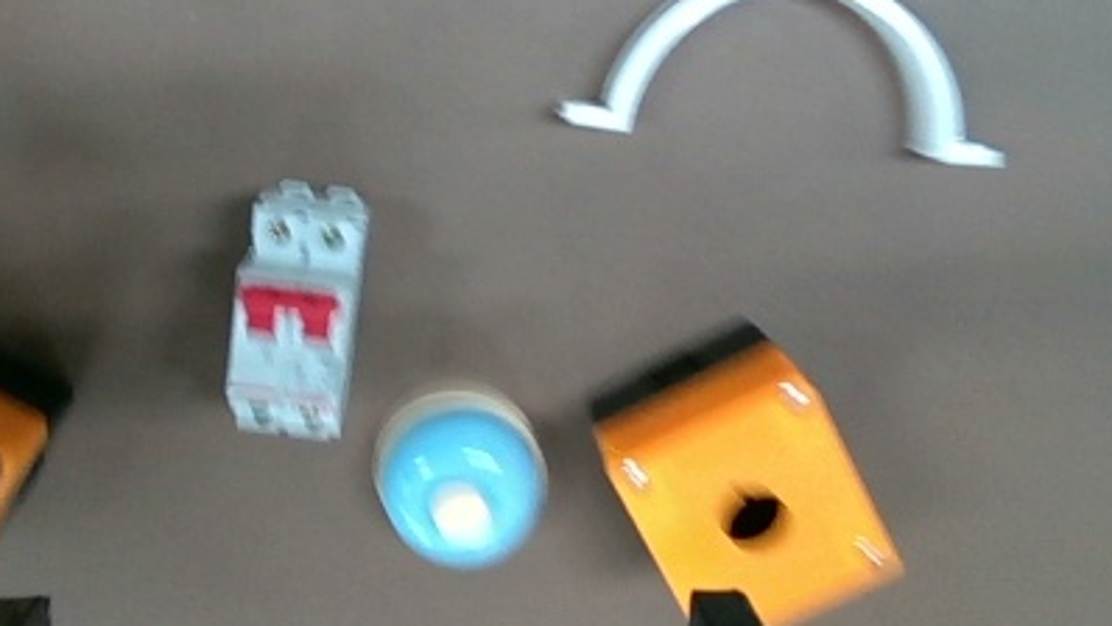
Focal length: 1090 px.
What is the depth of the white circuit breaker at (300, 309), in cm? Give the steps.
Actual size ≈ 3.8 cm
Edge pixels: (236, 302), (356, 316)
Size in the image = √((356 - 236)² + (316 - 302)²) = 121 px
Distance = focal length × actual size / size in the image = 1090 × 3.8 / 121 = 34.2 cm
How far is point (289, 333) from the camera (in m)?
0.34
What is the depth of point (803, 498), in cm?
35.7
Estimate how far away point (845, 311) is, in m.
0.41
